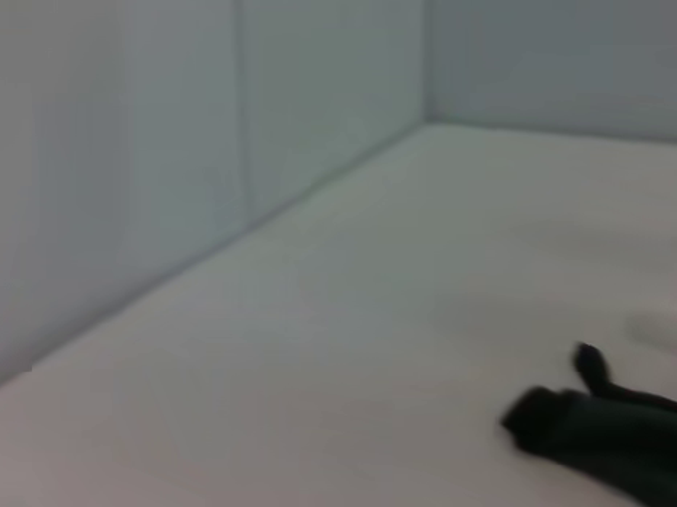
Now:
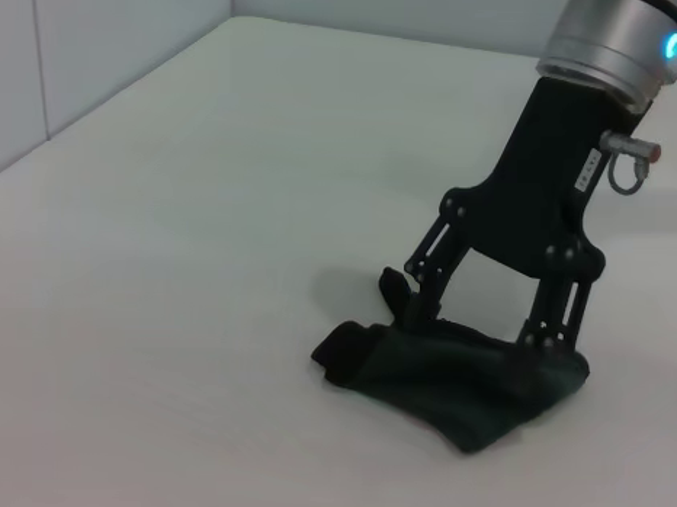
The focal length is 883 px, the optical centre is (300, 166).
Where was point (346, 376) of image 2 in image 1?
[535, 441]
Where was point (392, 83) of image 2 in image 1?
[588, 179]
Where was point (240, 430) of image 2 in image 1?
[426, 486]
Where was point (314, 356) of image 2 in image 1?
[503, 422]
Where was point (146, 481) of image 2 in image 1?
out of view
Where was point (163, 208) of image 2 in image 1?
[354, 287]
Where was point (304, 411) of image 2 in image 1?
[492, 473]
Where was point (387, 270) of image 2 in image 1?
[579, 345]
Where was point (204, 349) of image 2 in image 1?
[391, 411]
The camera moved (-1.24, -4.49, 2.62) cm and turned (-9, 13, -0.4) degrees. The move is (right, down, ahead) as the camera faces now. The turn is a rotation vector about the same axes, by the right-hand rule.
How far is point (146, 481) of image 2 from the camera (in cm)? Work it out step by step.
Same point in image 1: out of view, so can't triangulate
Depth by eye ≈ 41.9 cm
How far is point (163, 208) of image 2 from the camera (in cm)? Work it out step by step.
Same point in image 1: (354, 287)
Lens distortion: small
Without the rotation = (354, 287) rotated by (9, -13, 0.4) degrees = (152, 147)
Disparity in y = 147 − 208 = -61 px
Pixels from centre = 147 − 166 = -19 px
Depth = (focal length × move down − pixels from centre × move ahead) / disparity = (883 × (-4.49) − (-19) × 2.62) / (-61) = (-3964.67 − (-49.78)) / (-61) = -3914.89 / (-61) = 64.2 cm
